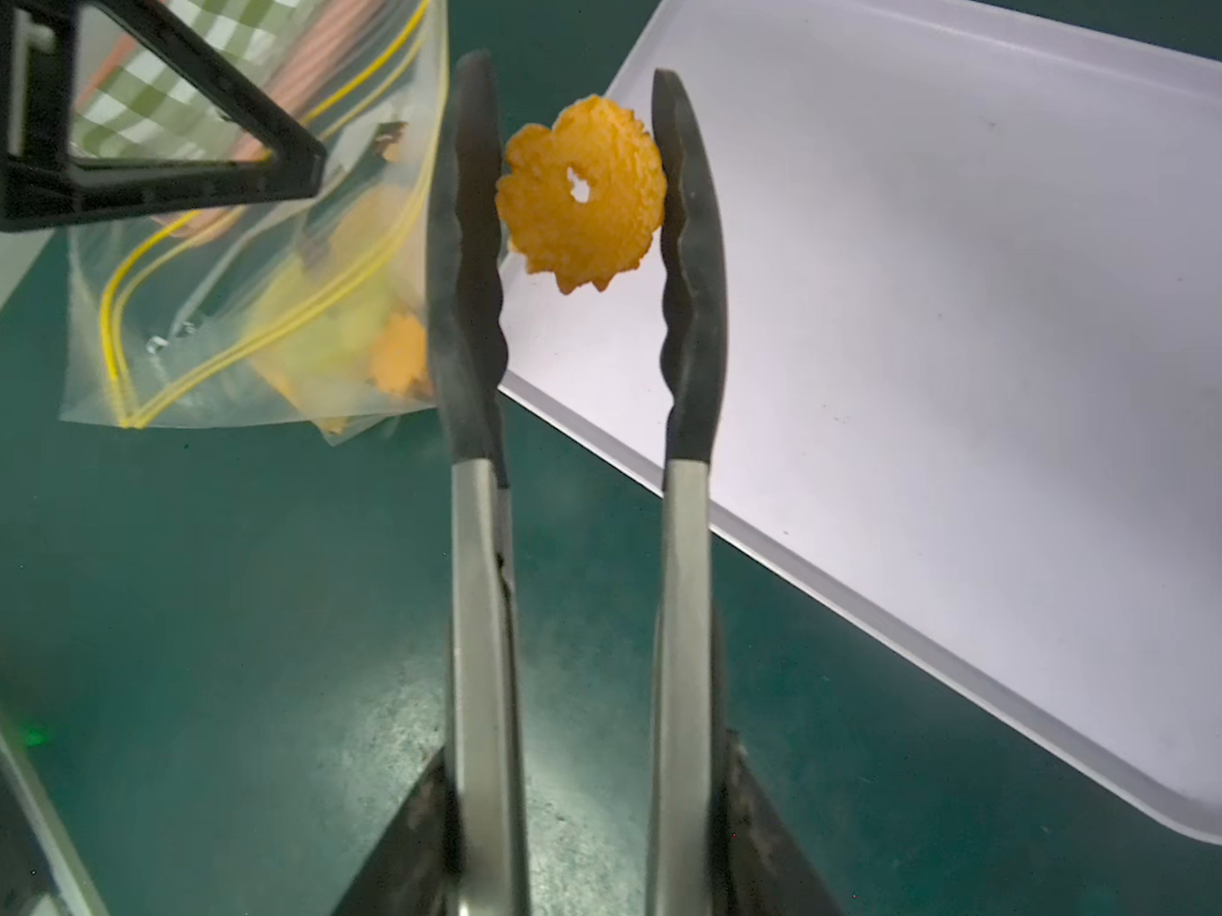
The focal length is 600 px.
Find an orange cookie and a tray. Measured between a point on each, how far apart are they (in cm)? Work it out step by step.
Orange cookie: at (584, 241), depth ≈ 11.3 cm
Tray: at (1072, 244), depth ≈ 26.9 cm
Offset across the image ≈ 22.4 cm
Depth offset = 26.9 - 11.3 = 15.6 cm
Distance = √(offset across the image² + depth offset²) = √(22.4² + 15.6²) = 27.3 cm
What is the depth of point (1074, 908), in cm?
21.8
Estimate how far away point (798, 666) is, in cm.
26.3
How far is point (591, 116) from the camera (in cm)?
11.5
